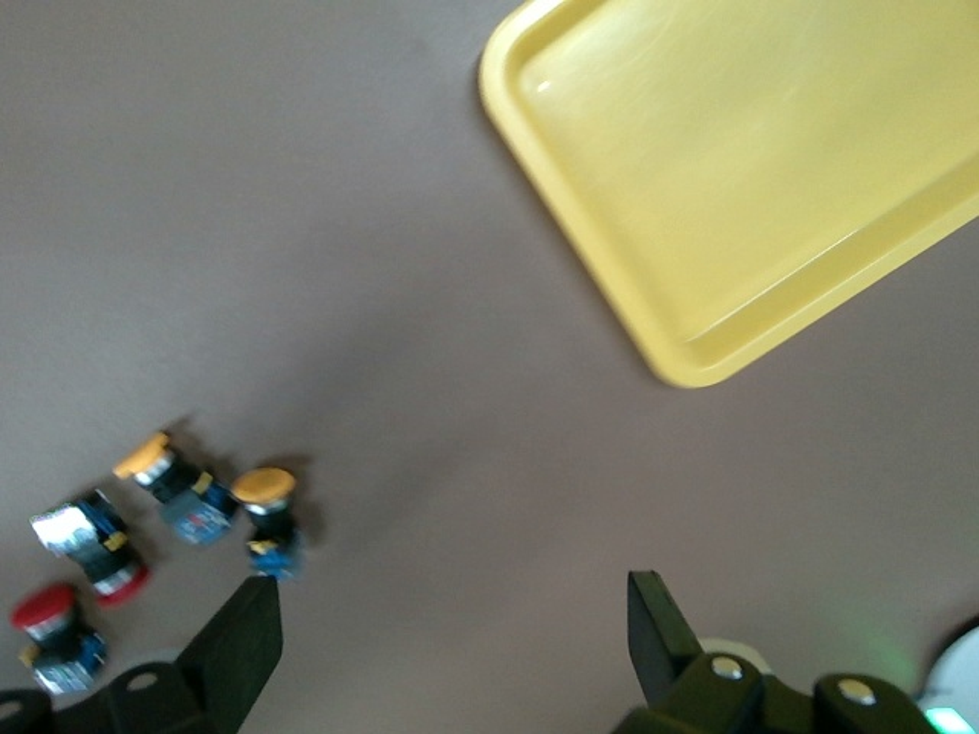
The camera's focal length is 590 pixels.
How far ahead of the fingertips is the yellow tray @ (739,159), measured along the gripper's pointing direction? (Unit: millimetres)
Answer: 238 millimetres ahead.
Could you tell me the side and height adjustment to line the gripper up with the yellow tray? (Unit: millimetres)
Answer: The offset is 173 millimetres right and 169 millimetres up.
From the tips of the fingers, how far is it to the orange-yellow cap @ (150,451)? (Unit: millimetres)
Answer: About 316 millimetres from the orange-yellow cap @ (150,451).
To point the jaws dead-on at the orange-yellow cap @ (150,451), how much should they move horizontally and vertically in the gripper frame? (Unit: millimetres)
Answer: In the gripper's own frame, pointing the fingers straight at the orange-yellow cap @ (150,451) calls for a shift of 216 millimetres left and 22 millimetres down.
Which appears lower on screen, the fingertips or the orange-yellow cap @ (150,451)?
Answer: In the photo, the fingertips appear lower than the orange-yellow cap @ (150,451).
